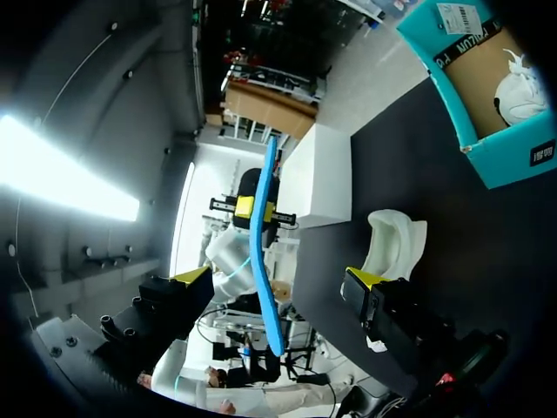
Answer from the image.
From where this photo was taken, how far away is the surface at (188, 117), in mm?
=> Somewhere near 4167 mm.
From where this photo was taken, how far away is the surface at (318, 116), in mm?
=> Somewhere near 3034 mm.
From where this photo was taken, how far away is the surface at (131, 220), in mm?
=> Somewhere near 1881 mm.
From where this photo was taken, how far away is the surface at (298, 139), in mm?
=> Somewhere near 4017 mm.
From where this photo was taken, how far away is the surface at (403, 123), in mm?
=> Somewhere near 351 mm.
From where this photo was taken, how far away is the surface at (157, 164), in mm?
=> Somewhere near 4023 mm.
